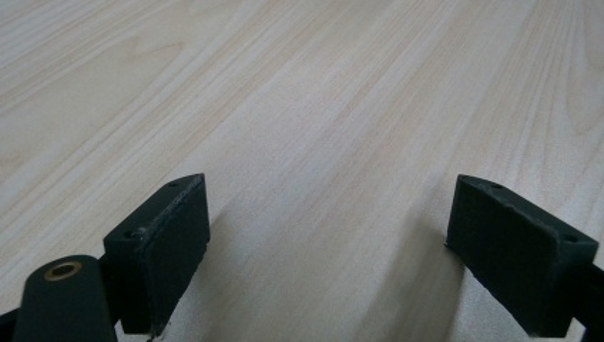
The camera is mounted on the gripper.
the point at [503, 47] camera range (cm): 14.8
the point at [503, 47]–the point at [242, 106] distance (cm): 12.8
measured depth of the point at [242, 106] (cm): 13.1
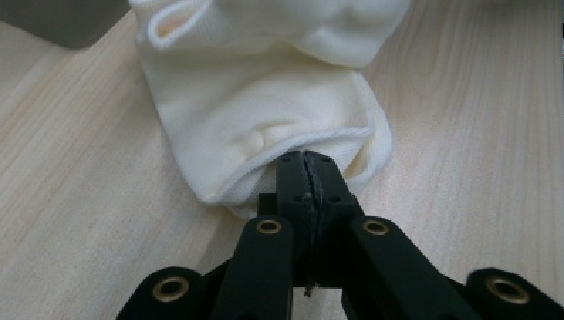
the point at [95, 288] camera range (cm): 9.9
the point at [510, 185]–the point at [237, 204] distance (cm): 11.9
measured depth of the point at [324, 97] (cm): 10.1
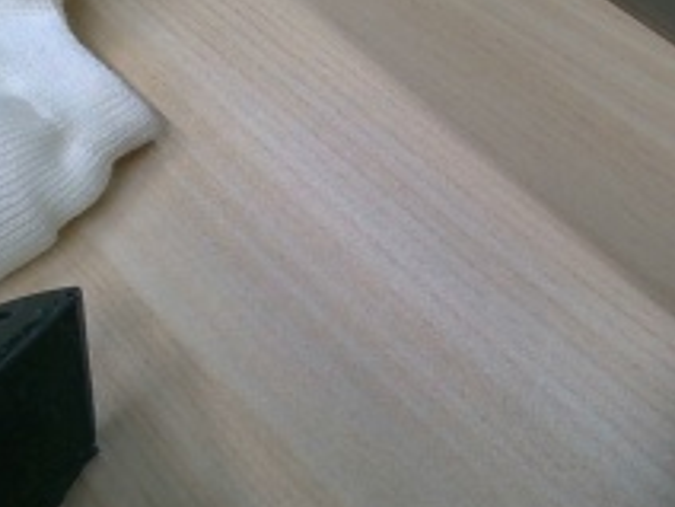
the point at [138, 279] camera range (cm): 10.8
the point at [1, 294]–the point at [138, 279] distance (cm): 2.1
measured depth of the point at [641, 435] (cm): 9.4
